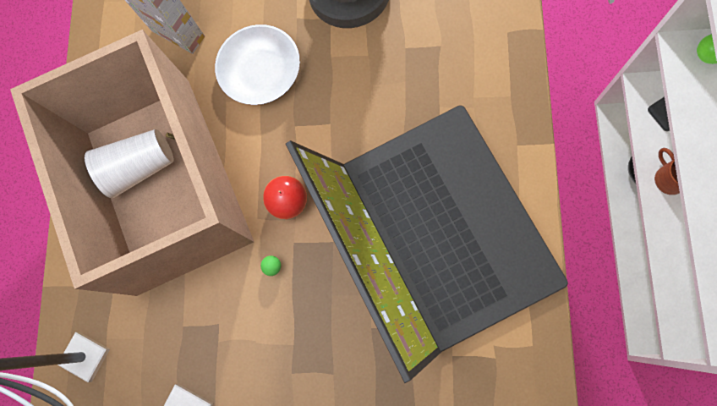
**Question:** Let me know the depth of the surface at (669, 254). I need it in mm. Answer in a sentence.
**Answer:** In camera coordinates, the surface at (669, 254) has a depth of 1338 mm.

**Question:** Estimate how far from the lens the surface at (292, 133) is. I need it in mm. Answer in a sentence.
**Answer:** The surface at (292, 133) appears at a camera distance of 919 mm.

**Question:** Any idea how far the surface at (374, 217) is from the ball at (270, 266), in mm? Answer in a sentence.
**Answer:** Between the surface at (374, 217) and the ball at (270, 266), the distance is 172 mm.

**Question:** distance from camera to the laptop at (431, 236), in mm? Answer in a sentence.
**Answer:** The picture puts the laptop at (431, 236) at a depth of 852 mm.

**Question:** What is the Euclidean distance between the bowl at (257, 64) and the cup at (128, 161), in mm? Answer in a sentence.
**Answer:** Measured in 3D, the distance from the bowl at (257, 64) to the cup at (128, 161) is 261 mm.

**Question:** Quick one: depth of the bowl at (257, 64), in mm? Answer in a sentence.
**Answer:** Measured from the camera, the bowl at (257, 64) is 946 mm away.

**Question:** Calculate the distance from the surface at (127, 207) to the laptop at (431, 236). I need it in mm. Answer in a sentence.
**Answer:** In the real scene, the surface at (127, 207) and the laptop at (431, 236) are separated by 486 mm, point to point.

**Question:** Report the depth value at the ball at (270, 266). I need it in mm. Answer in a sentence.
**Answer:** The ball at (270, 266) lies at roughly 845 mm from the camera.

